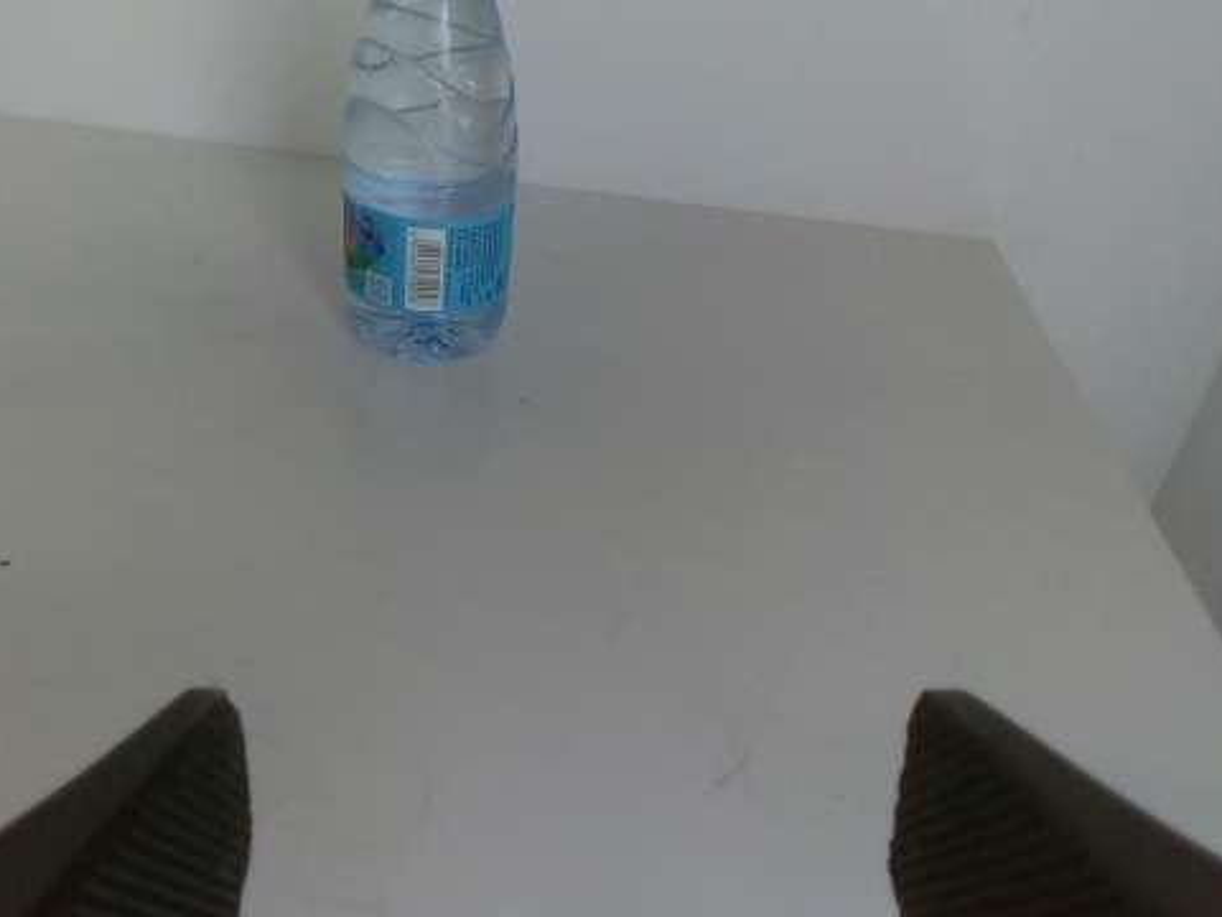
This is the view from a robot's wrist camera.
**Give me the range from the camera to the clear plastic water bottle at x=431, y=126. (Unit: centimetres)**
39.6

